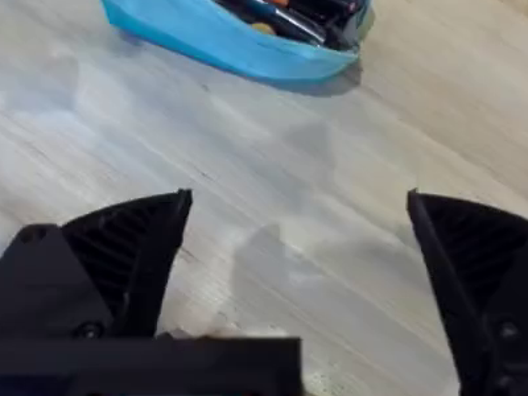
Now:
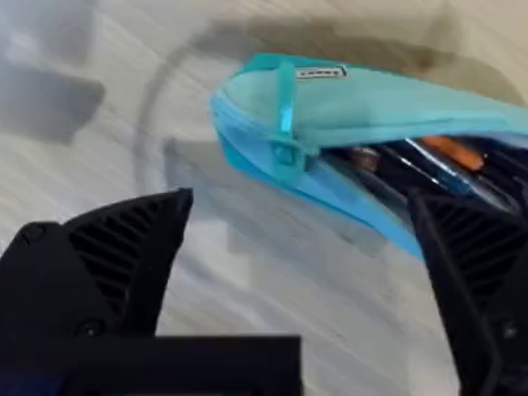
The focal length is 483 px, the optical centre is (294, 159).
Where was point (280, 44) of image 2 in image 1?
out of view
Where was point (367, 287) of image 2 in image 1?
[226, 129]
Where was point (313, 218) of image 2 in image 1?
[179, 72]
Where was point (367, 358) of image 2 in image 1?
[231, 197]
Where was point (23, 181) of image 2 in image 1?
out of view
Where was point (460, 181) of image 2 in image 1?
[271, 9]
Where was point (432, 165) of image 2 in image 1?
out of view
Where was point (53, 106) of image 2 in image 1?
out of view
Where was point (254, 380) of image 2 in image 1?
on the gripper
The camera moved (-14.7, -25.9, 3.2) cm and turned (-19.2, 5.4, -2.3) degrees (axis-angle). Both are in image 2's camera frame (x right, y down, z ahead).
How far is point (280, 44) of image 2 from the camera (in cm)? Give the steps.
In image 1: out of view, so can't triangulate
Estimated depth ≈ 30.9 cm
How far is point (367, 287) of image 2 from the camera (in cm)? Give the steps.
In image 1: (226, 129)
Lens distortion: small
With the camera's turn undone = (226, 129) rotated by (19.2, -5.4, 2.3) degrees = (175, -50)
Shift in y = -50 − 287 = -337 px
Pixels from centre = -50 − 159 = -209 px
Depth = (focal length × move down − pixels from centre × move ahead) ÷ shift = (483 × (-25.9) − (-209) × 3.2) ÷ (-337) = (-12509.7 − (-668.8)) ÷ (-337) = -11840.9 ÷ (-337) = 35.1 cm
